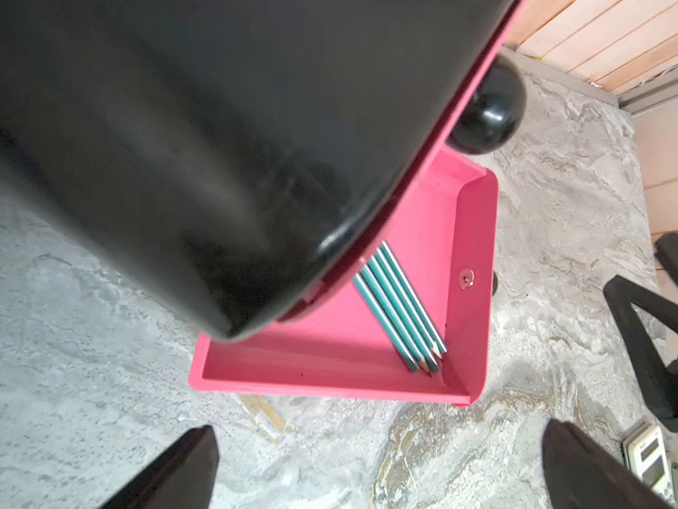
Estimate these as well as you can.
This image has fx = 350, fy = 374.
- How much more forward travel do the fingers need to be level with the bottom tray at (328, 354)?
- 115 mm
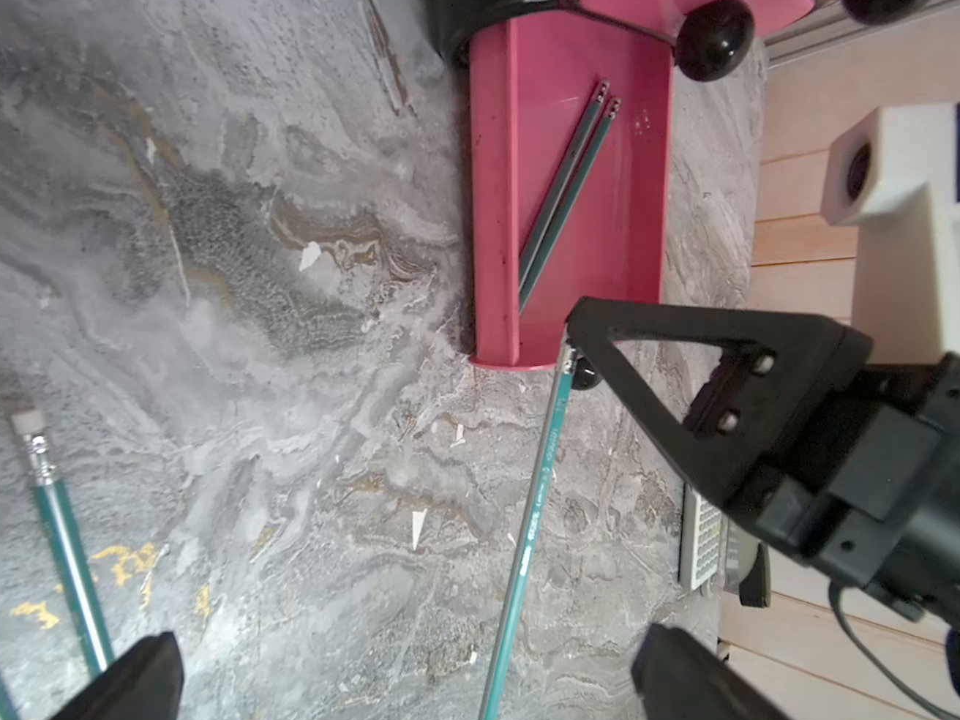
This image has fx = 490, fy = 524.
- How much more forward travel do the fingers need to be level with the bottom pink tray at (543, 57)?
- 238 mm
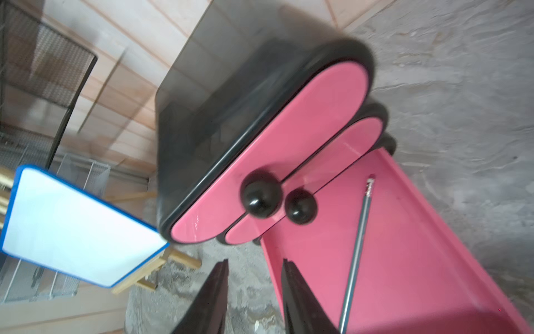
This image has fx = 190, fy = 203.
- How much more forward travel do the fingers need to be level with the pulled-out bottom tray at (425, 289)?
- 41 mm
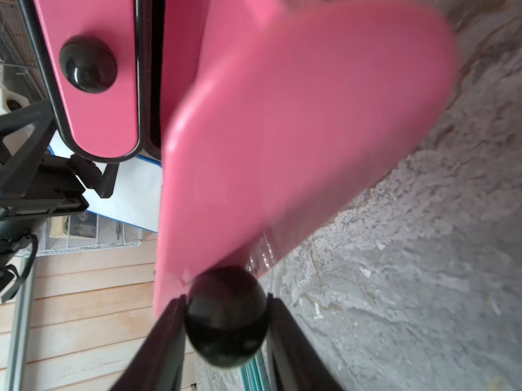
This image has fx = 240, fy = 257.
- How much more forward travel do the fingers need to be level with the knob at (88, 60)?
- 77 mm
